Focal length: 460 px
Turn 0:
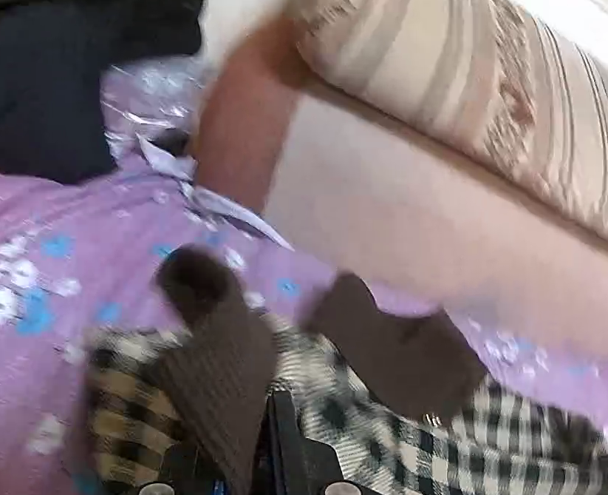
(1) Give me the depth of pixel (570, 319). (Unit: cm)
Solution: I'd say 56.0 cm.
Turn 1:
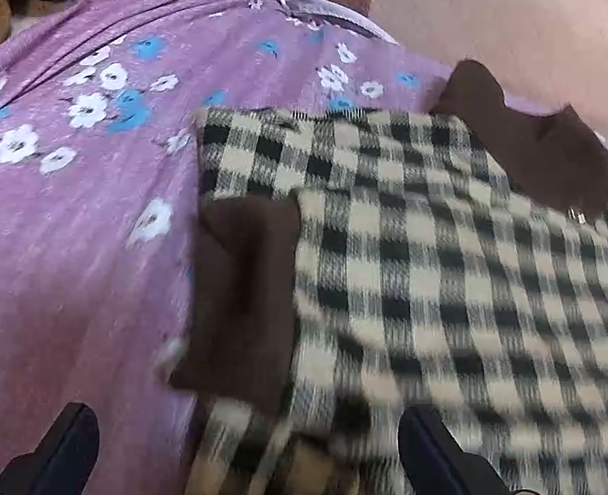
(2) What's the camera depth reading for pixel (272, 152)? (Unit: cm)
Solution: Looks like 22.6 cm.
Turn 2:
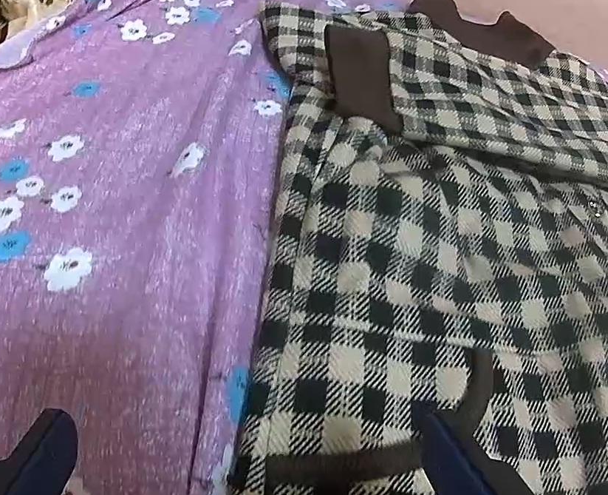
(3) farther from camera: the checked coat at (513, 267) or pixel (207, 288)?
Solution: I'd go with the checked coat at (513, 267).
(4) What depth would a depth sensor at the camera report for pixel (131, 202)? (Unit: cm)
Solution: About 22.6 cm.
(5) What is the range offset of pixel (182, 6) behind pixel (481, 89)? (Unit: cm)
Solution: Something like 7.2 cm.
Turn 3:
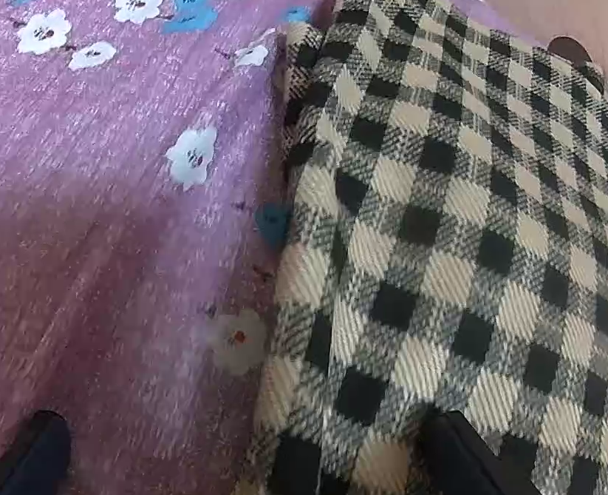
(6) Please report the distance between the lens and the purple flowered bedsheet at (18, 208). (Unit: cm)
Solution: That's 13.0 cm.
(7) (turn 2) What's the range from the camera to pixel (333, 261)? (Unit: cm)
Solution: I'd say 19.6 cm.
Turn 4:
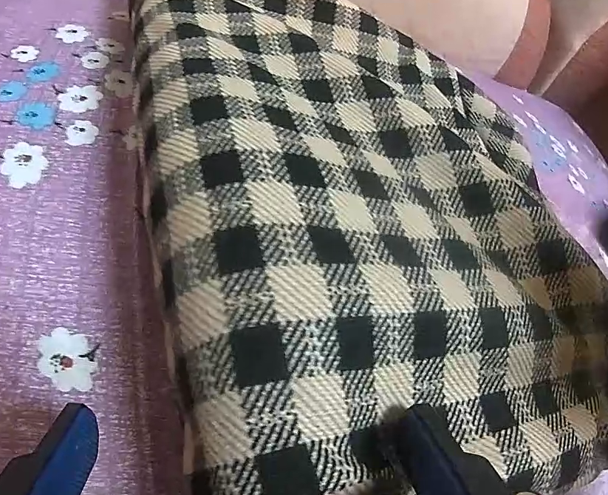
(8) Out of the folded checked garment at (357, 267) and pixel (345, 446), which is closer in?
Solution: Pixel (345, 446) is closest.
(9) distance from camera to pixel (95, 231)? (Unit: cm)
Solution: About 16.7 cm.
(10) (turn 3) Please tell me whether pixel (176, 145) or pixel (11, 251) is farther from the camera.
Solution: Pixel (176, 145).
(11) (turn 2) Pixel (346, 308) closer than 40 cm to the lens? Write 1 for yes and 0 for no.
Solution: 1
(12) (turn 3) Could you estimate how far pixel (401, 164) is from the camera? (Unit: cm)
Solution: It's roughly 14.2 cm from the lens.
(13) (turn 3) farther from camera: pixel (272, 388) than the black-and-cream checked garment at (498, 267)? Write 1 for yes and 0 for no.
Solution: 0
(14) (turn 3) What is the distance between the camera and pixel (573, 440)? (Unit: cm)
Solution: It's about 10.7 cm away.
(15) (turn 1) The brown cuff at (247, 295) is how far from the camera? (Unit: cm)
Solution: It's about 17.2 cm away.
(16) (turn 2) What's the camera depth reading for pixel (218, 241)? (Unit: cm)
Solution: Maybe 20.7 cm.
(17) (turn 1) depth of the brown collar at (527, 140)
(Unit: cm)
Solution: I'd estimate 31.2 cm.
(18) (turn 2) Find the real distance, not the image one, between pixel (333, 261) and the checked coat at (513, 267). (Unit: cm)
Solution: roughly 10.2 cm
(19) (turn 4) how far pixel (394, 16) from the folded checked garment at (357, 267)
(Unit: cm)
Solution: Roughly 42.3 cm in a straight line.
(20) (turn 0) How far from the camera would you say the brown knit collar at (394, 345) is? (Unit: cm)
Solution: That's 38.0 cm.
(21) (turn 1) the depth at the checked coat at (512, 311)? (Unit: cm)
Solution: 21.1 cm, roughly.
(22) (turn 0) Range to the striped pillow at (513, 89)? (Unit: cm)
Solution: That's 47.3 cm.
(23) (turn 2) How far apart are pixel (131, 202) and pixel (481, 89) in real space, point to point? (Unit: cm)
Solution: Roughly 26.0 cm.
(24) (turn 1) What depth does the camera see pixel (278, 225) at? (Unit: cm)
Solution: Depth: 18.8 cm.
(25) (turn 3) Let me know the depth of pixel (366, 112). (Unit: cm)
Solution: 15.3 cm or so.
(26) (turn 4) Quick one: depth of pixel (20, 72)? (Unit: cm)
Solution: Looks like 20.6 cm.
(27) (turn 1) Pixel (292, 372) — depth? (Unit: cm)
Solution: I'd say 15.6 cm.
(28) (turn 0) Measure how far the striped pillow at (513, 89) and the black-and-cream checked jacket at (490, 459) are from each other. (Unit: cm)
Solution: Approximately 39.6 cm.
